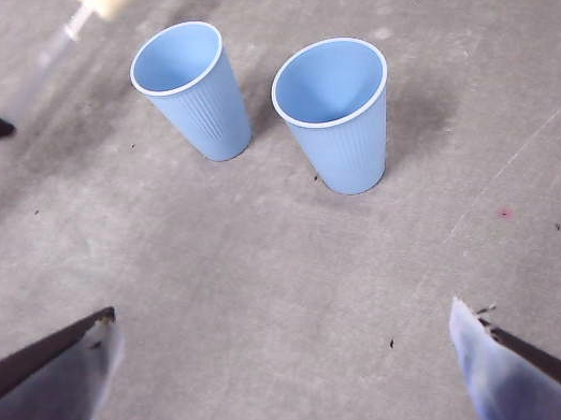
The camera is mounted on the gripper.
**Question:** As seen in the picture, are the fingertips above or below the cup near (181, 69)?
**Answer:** below

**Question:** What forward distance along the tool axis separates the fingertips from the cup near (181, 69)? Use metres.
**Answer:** 0.354

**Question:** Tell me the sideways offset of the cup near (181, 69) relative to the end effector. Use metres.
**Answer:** left: 0.100

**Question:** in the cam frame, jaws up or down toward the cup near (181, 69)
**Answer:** up

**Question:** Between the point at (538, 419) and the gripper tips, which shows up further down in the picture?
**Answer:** the point at (538, 419)

